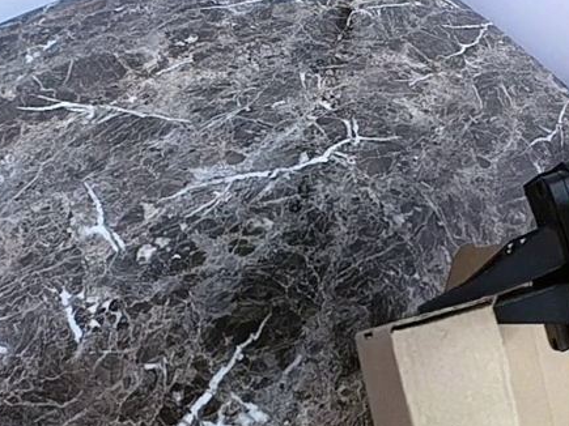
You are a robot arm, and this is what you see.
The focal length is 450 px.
**Does pixel (177, 79) appear deeper in the image than pixel (17, 272)? True or false?**
true

**Does pixel (98, 5) appear deeper in the image than pixel (51, 314)? True or false?**
true

**Does pixel (446, 217) appear deeper in the image than pixel (67, 379)? True or false?**
true

**How far is pixel (378, 254) from me, looking through this camera?**
~0.343 metres

